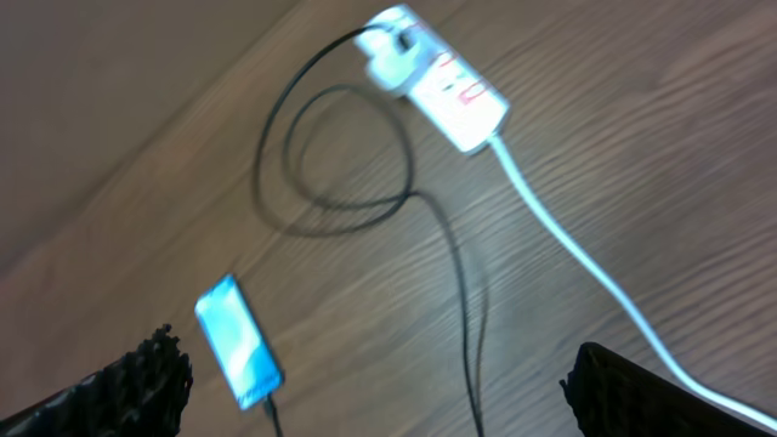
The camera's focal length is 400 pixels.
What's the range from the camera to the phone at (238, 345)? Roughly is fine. 51 cm.
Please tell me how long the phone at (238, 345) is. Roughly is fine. 16 cm.
